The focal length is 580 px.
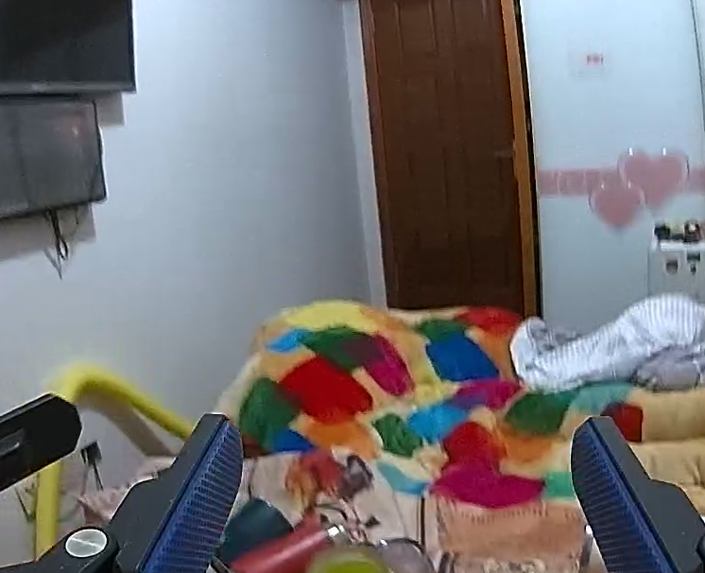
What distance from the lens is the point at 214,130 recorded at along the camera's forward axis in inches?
82.32

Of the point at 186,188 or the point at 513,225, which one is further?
the point at 513,225

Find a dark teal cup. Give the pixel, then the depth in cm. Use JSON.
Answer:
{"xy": [254, 528], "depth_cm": 58.3}

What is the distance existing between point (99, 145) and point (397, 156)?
1.908 m

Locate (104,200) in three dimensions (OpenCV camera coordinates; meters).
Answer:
(-0.742, -0.251, 1.621)

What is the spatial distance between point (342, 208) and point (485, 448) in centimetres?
228.0

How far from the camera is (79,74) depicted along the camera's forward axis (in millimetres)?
1404

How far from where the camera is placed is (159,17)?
5.823 ft

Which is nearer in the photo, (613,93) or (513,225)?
(613,93)

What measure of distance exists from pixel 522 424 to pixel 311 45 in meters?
2.320

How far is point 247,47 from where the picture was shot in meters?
2.261

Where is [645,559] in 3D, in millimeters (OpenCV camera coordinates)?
(43, 41, 73)

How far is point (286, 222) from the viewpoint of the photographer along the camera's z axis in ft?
8.425

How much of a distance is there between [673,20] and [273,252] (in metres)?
1.906

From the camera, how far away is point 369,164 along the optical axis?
319.8cm

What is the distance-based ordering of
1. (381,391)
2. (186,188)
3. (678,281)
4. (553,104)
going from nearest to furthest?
(381,391), (678,281), (186,188), (553,104)

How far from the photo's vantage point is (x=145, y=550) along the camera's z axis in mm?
77

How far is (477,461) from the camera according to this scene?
33.76 inches

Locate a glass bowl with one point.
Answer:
(514, 568)
